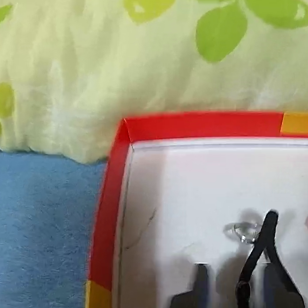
**How far from the camera would you say the spot at column 46, row 225 is?**
approx. 17.2 centimeters

**From the camera, how far is the spot at column 100, row 201?**
approx. 14.2 centimeters

**The spot at column 84, row 0: how much farther than the black clip at column 250, row 264?**
approx. 4.1 centimeters

